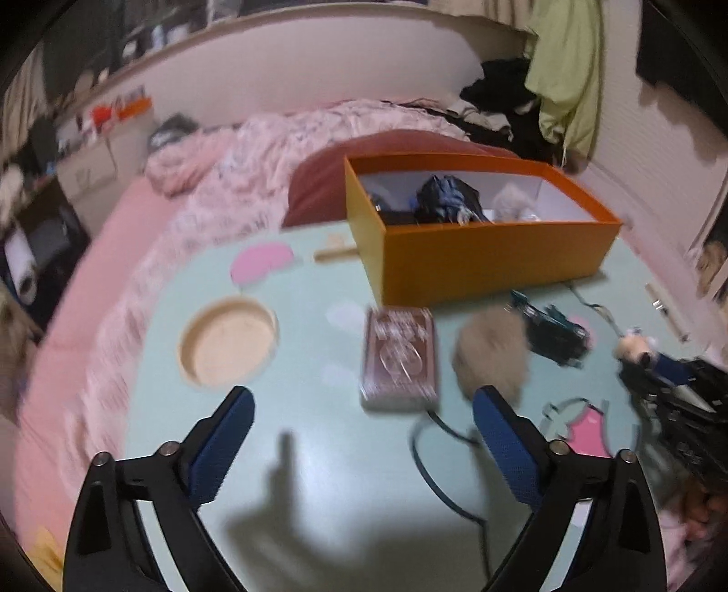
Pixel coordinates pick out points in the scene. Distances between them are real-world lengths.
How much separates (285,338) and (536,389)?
164 mm

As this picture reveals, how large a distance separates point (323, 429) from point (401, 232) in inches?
4.29

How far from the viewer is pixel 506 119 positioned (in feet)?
2.930

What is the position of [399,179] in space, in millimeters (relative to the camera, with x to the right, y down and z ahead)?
(33, -113, 229)

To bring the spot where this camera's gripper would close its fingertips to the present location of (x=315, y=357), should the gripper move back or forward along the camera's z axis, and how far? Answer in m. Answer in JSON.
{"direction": "forward", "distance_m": 0.036}

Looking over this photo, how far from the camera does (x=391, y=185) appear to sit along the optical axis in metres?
0.231

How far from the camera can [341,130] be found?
0.481 meters

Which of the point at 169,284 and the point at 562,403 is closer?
the point at 562,403

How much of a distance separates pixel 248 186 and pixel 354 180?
448 millimetres

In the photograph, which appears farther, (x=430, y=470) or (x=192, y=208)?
(x=192, y=208)

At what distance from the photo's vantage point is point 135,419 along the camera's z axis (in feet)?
0.436

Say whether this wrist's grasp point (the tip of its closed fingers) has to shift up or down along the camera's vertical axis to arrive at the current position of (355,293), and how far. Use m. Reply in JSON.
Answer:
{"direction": "up", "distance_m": 0.044}

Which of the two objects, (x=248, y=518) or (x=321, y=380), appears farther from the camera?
(x=321, y=380)

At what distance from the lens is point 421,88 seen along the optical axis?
0.958m

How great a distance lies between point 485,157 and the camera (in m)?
0.225

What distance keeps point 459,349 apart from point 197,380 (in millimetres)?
163

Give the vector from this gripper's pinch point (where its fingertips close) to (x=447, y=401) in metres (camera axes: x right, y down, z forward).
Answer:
(0.047, 0.018, 0.014)

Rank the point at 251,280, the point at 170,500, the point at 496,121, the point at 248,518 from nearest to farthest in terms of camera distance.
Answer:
the point at 170,500 → the point at 248,518 → the point at 251,280 → the point at 496,121

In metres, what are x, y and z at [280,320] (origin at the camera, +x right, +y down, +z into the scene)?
(-0.056, 0.010, 0.185)

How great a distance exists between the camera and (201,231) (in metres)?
0.391

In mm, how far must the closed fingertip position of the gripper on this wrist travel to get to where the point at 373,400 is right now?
13

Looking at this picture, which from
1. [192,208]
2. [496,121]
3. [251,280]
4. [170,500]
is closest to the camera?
[170,500]

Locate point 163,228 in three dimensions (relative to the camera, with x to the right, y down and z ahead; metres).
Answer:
(-0.463, -0.183, 0.513)

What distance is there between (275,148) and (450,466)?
64.3 cm

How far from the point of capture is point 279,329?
180mm

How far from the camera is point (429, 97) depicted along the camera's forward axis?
996mm

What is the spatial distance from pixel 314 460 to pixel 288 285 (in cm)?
12.8
